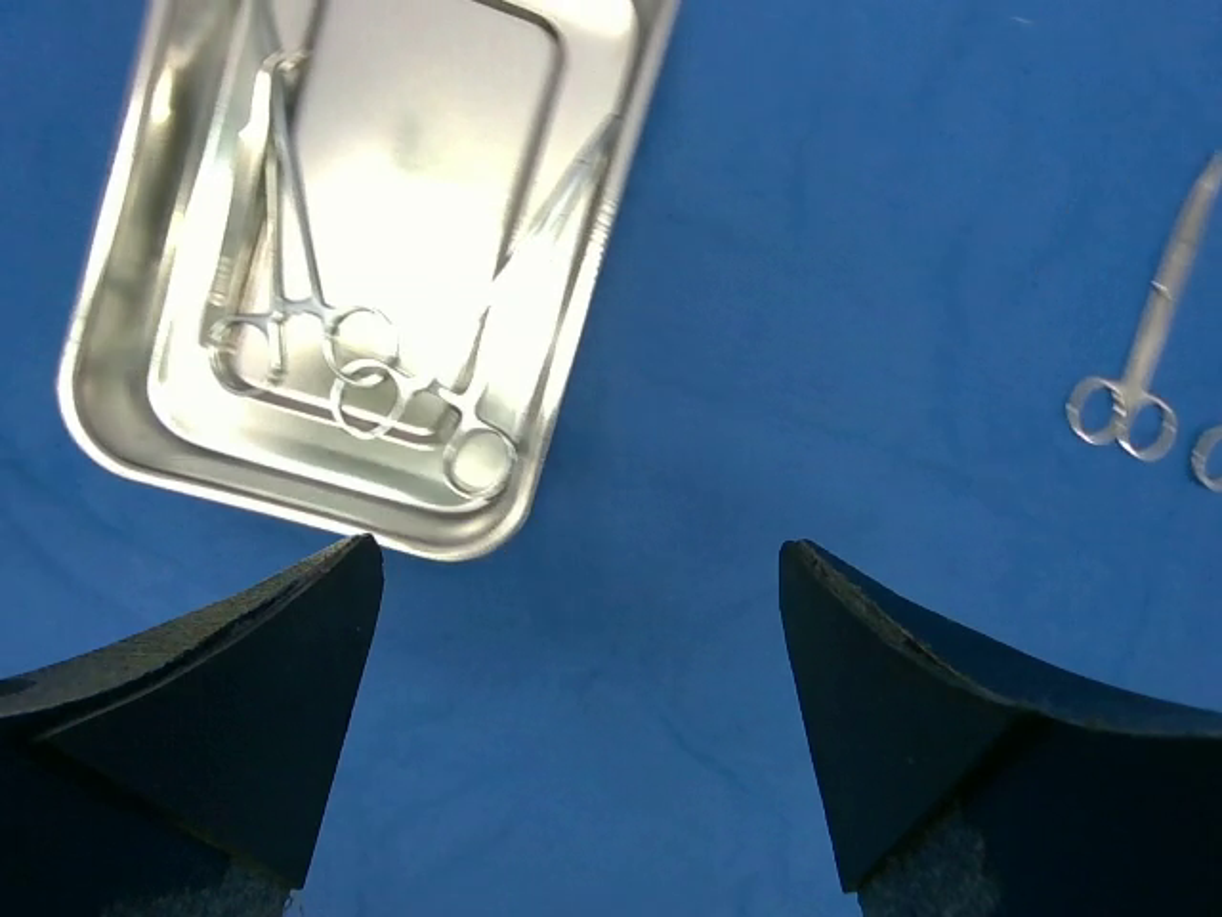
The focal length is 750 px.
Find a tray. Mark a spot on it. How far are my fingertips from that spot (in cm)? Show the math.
Where the fingertips would meet: at (581, 553), depth ≈ 14.9 cm
Tray: at (363, 191), depth ≈ 28.7 cm
Ahead = object depth − fingertip depth = 28.7 − 14.9 = 13.8 cm
Right of the fingertips ≈ -8.8 cm
Down from the fingertips ≈ -12.3 cm
Distance = √(ahead² + right² + down²) = √(13.8² + (-8.8)² + (-12.3)²) = 20.5 cm
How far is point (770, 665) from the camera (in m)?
0.329
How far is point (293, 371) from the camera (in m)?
0.291
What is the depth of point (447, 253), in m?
0.293
